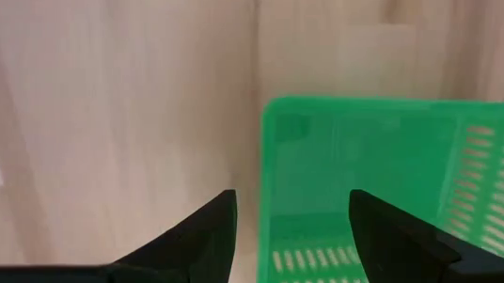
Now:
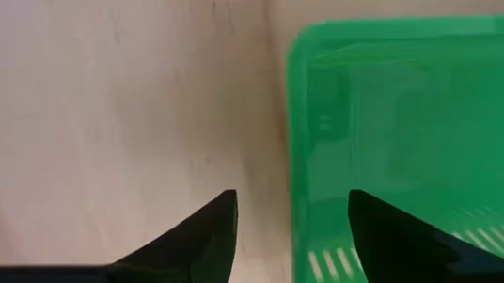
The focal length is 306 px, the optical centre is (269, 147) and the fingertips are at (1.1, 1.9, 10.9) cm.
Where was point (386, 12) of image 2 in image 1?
[337, 80]
